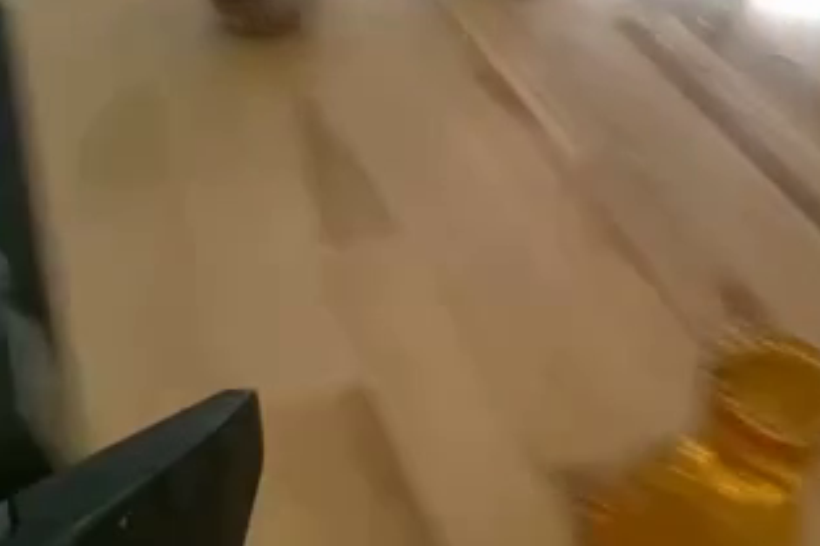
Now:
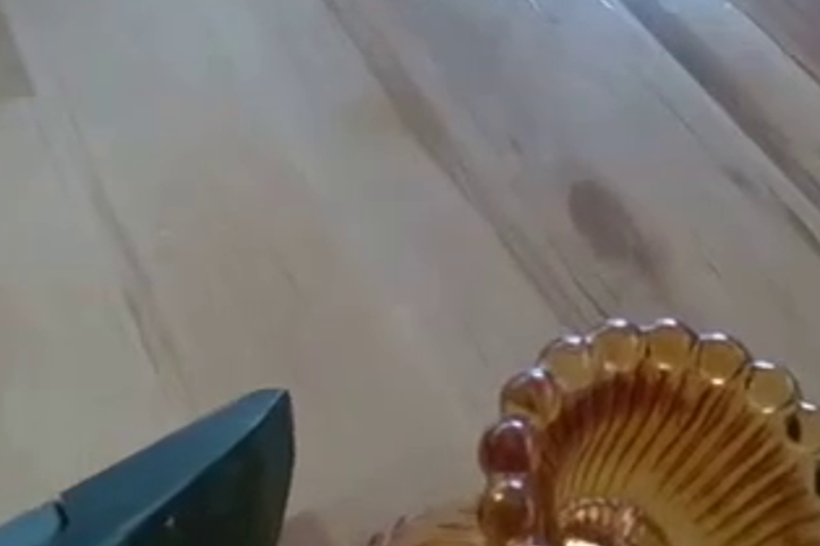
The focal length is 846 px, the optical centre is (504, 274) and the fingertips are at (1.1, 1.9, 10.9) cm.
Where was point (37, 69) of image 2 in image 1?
[398, 216]
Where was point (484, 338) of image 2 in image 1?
[664, 367]
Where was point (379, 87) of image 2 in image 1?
[593, 222]
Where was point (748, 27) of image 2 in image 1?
out of view
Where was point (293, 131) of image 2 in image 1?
[544, 251]
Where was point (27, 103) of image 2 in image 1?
[397, 236]
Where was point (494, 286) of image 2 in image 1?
[670, 338]
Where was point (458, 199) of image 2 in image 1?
[645, 289]
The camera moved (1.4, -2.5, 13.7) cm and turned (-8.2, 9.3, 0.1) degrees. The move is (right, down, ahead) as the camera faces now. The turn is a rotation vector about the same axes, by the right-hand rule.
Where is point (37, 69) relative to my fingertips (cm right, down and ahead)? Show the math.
Match in image 1: (398, 216)
Lens distortion: small
Without the rotation = (398, 216) rotated by (8.2, -9.3, -0.1) degrees = (250, 88)
Shift in x = 250 - 37 = 213 px
Pixels from centre = 250 - 504 = -254 px
Depth = (focal length * move right - pixels from centre * move ahead) / shift = (846 * 1.4 - (-254) * 13.7) / 213 = (1184.4 - (-3479.8)) / 213 = 4664.2 / 213 = 21.9 cm
Right of the camera = (x - centre x) * depth / focal length = (37 - 504) * 21.9 / 846 = -12.1 cm
Down from the camera = (y - centre y) * depth / focal length = (69 - 274) * 21.9 / 846 = -5.3 cm
Offset = (right, down, depth) - fingertips = (-12.1, -5.3, 21.9) - (1.1, 1.9, 10.9) = (-13.2, -7.2, 11.0) cm
Between the fingers? no
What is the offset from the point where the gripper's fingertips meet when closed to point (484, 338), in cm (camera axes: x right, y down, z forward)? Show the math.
Match in image 1: (664, 367)
Lens distortion: small
Without the rotation = (664, 367) rotated by (8.2, -9.3, -0.1) degrees = (524, 245)
Shift in y = 245 - 338 = -93 px
Pixels from centre = 245 - 274 = -29 px
Depth = (focal length * move down - pixels from centre * move ahead) / shift = (846 * (-2.5) - (-29) * 13.7) / (-93) = (-2115 - (-397.3)) / (-93) = -1717.7 / (-93) = 18.5 cm
Right of the camera = (x - centre x) * depth / focal length = (484 - 504) * 18.5 / 846 = -0.4 cm
Down from the camera = (y - centre y) * depth / focal length = (338 - 274) * 18.5 / 846 = 1.4 cm
Offset = (right, down, depth) - fingertips = (-0.4, 1.4, 18.5) - (1.1, 1.9, 10.9) = (-1.5, -0.5, 7.6) cm
Between the fingers? no
